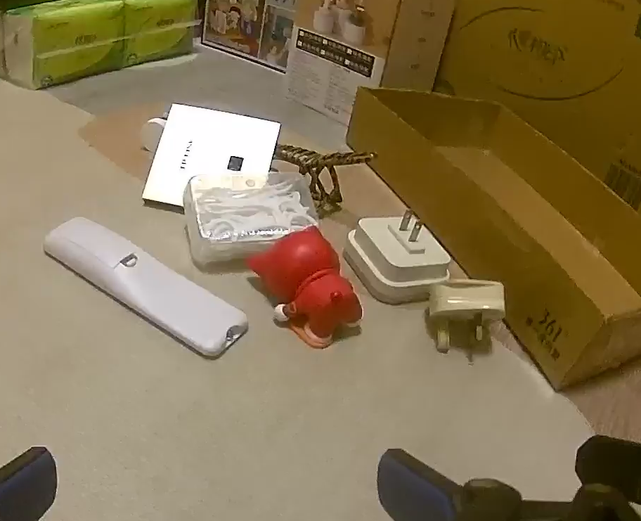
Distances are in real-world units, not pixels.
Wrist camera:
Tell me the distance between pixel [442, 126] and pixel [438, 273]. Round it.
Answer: Around 28 cm
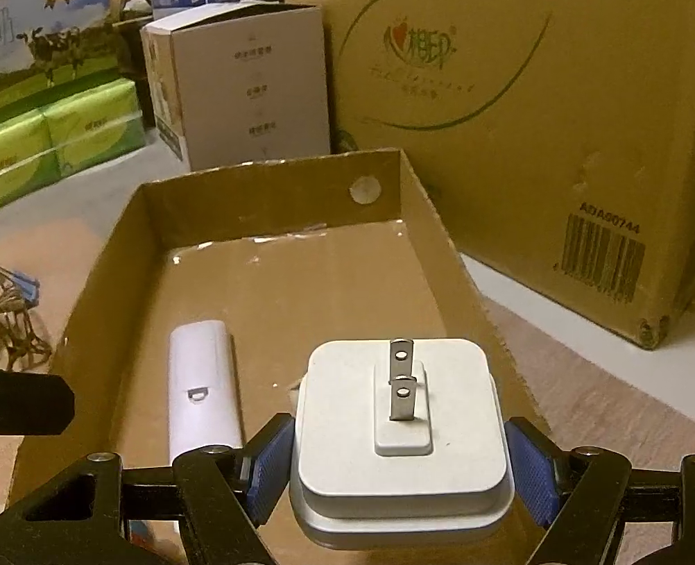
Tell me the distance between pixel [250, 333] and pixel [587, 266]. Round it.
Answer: Around 22 cm
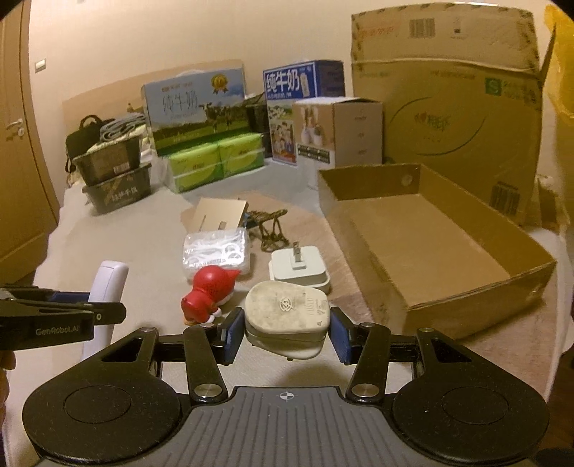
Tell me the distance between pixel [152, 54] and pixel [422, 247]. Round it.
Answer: Around 192 cm
